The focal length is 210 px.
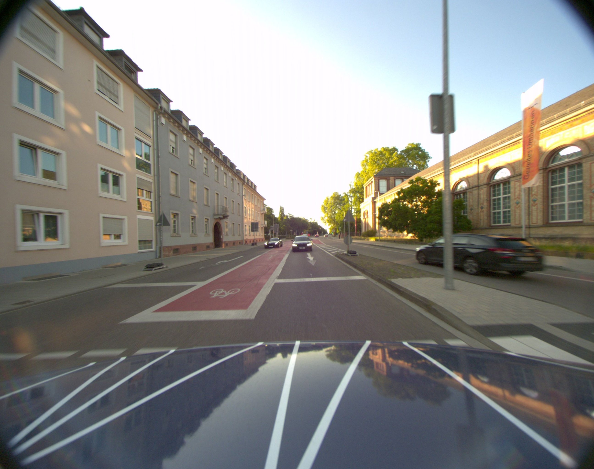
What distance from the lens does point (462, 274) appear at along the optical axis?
26.3 ft

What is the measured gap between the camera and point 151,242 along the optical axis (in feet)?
49.1

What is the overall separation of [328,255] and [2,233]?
15124 mm

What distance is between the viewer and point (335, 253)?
16630mm

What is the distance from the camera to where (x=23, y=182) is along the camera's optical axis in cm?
787

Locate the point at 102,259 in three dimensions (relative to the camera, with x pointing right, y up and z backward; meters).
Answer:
(-10.35, -1.17, -11.04)

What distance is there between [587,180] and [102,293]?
27.9 m

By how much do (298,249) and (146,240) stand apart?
11924 mm

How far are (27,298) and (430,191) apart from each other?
1210 inches

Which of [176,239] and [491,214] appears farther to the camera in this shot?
[491,214]

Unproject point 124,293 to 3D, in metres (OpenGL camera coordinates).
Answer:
(-5.59, -1.81, -6.70)

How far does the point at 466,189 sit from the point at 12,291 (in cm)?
3513

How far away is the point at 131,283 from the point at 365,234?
43476 mm

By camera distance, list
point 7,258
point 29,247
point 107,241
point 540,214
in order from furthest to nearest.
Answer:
point 540,214 > point 107,241 > point 29,247 > point 7,258

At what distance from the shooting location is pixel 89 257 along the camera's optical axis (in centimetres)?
1037

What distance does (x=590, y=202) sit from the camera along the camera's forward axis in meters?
14.2

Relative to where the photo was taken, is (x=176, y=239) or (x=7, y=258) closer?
(x=7, y=258)

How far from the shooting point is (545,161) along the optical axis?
16824mm

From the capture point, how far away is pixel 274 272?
371 inches

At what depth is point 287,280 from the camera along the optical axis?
7717 millimetres

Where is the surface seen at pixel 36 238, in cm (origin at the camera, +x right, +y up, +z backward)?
(-1056, -5, -843)

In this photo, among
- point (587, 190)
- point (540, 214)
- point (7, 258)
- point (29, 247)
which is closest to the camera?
point (7, 258)
